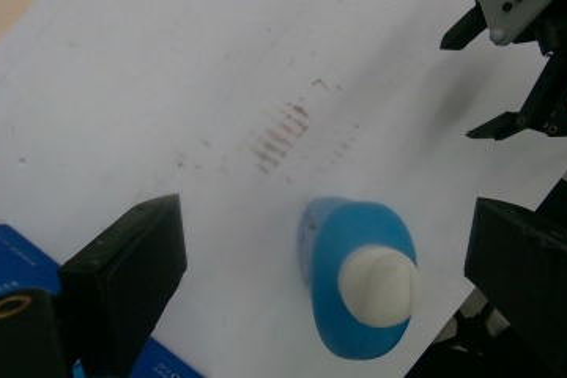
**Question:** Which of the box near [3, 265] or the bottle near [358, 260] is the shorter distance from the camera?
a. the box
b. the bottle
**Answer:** b.

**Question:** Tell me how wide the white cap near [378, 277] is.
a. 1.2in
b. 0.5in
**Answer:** a.

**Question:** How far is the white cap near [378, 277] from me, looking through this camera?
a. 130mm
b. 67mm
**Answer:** a.

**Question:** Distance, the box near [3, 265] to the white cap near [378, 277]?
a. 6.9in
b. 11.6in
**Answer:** b.

